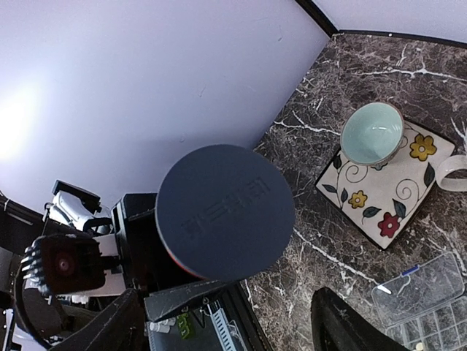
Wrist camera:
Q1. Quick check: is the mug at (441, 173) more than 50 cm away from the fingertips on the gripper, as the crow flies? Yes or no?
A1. No.

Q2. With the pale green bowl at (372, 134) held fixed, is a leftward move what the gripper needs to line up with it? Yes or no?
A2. No.

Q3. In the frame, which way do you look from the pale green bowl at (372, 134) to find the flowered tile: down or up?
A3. Down.

